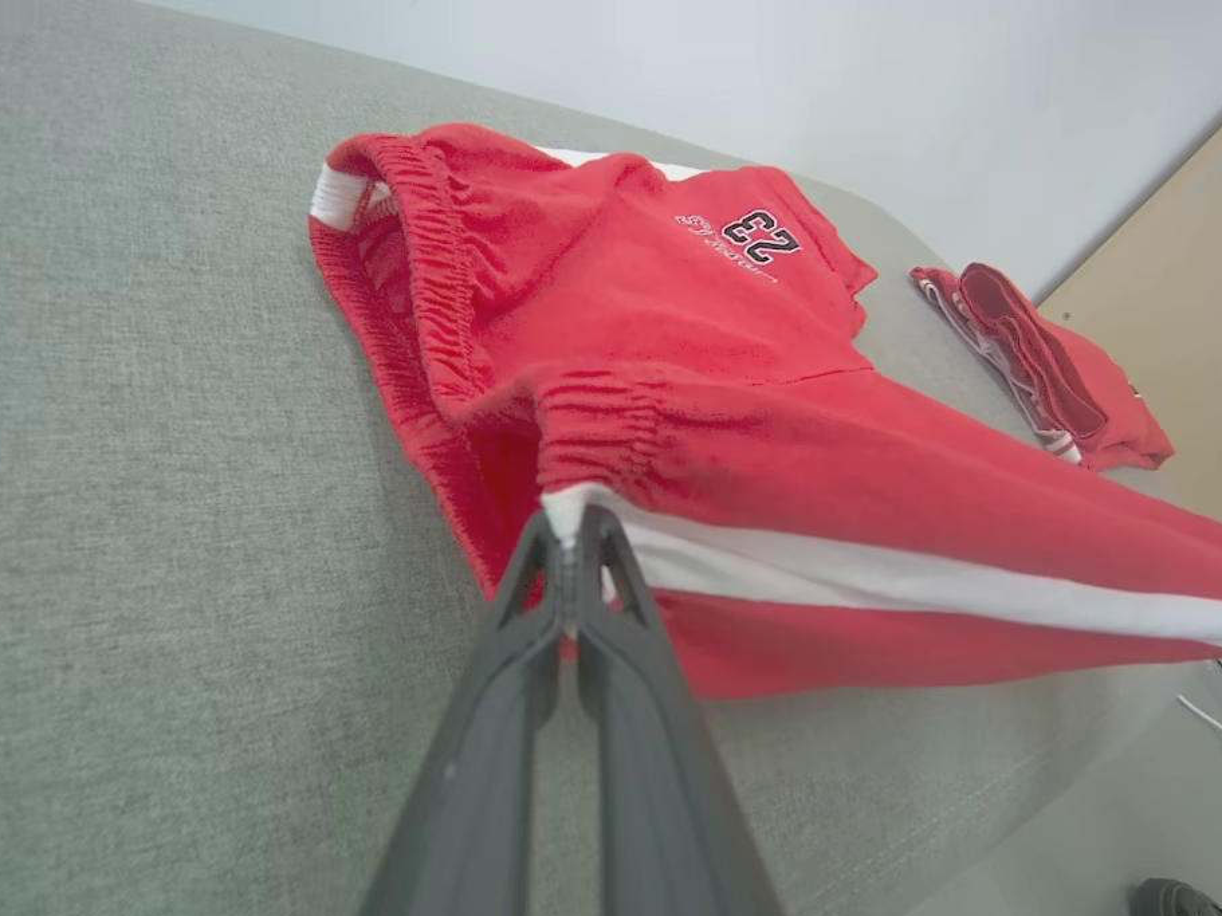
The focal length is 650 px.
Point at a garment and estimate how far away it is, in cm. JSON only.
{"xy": [1080, 404], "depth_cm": 38.5}
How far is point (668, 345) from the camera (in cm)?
21.1
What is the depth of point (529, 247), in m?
0.226
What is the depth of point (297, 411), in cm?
18.4
